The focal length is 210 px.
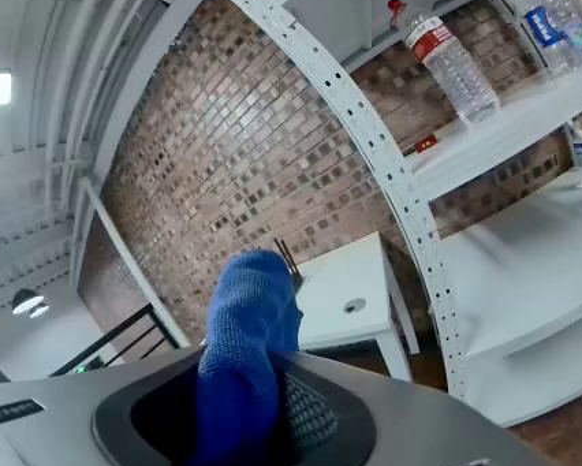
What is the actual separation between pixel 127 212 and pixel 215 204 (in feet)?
4.05

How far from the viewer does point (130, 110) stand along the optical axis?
48.66 inches

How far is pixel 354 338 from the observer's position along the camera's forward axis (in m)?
0.53

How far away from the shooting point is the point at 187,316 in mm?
1894

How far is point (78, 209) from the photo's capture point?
6.132 ft

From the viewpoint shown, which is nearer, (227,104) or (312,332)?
(312,332)

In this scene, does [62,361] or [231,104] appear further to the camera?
[62,361]

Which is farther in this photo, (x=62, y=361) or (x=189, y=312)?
(x=62, y=361)

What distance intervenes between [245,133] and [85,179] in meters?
2.09

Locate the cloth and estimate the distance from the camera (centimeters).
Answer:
[245,362], 7.6 centimeters

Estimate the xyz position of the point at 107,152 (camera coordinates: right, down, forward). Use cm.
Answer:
(-180.8, -87.0, 149.6)

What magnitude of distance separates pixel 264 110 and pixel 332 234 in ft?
2.42

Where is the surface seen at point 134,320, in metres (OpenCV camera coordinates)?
(-1.600, 0.934, 1.647)

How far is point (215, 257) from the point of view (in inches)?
57.43

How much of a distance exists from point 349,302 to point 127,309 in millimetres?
3661

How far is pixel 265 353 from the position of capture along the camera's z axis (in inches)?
3.52

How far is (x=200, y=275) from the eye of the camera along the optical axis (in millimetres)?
1585

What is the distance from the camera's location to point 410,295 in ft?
3.52
